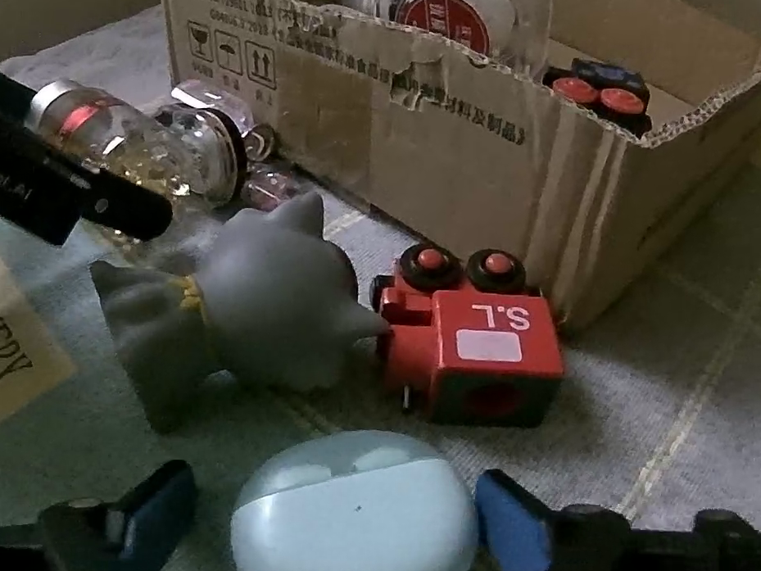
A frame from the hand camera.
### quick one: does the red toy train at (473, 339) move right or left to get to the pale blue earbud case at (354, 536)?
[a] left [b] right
a

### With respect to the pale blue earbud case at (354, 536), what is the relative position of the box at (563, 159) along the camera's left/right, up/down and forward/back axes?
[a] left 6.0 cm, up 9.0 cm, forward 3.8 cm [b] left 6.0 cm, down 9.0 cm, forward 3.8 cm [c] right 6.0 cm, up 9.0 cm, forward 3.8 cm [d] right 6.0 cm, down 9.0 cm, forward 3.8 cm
c

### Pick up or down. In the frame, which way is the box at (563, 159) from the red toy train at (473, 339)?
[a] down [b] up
b

